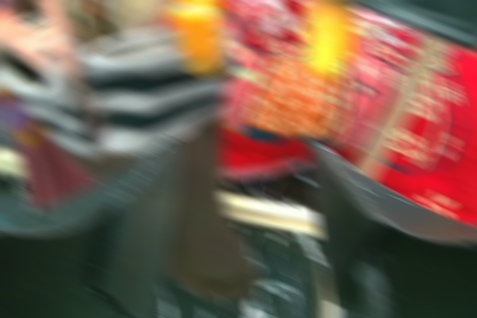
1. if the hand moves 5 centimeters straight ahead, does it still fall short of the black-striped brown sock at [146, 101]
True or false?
False.
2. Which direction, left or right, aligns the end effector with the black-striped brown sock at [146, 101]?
Left.
